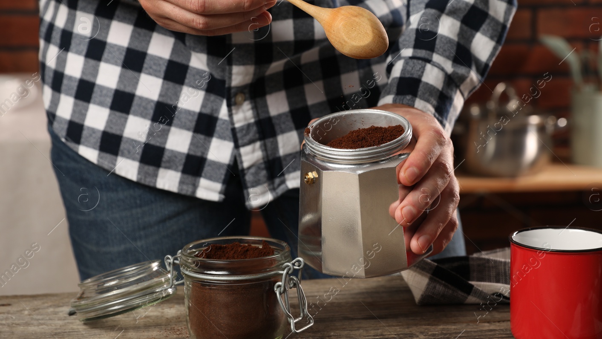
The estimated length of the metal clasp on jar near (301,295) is 5.4 centimeters.
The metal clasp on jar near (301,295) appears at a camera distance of 72.0 centimeters.
